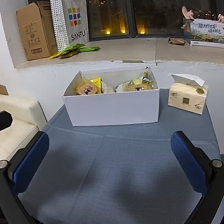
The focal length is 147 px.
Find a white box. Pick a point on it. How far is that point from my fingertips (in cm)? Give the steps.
Where the fingertips would meet: at (109, 130), depth: about 12.9 cm
White box: at (113, 109), depth: about 42.6 cm
Ahead = object depth - fingertip depth = 42.6 - 12.9 = 29.7 cm
Right of the fingertips: about 1.5 cm
Down from the fingertips: about 1.9 cm
Distance = sqrt(ahead^2 + right^2 + down^2) = sqrt(29.7^2 + 1.5^2 + 1.9^2) = 29.8 cm
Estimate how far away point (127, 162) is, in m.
0.330
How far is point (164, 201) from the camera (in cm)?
22.0
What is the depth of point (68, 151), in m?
0.384
